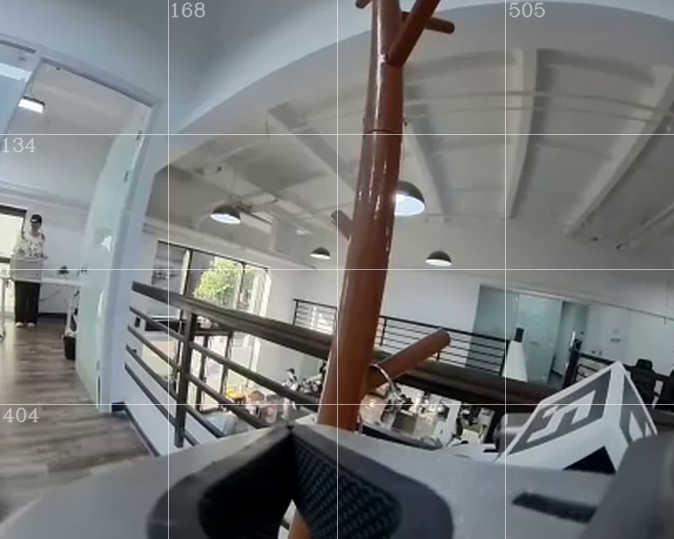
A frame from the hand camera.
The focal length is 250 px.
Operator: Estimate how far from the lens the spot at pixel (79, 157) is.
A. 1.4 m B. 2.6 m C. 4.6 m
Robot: B
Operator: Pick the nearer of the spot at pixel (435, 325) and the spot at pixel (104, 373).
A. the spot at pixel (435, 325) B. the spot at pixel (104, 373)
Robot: B
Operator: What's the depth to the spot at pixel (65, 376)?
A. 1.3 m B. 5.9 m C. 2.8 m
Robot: A
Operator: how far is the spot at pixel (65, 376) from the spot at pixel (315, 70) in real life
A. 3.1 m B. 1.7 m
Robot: A
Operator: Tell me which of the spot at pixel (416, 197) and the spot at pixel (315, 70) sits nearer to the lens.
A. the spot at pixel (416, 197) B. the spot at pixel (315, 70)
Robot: B
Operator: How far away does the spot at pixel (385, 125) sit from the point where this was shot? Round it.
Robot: 0.2 m
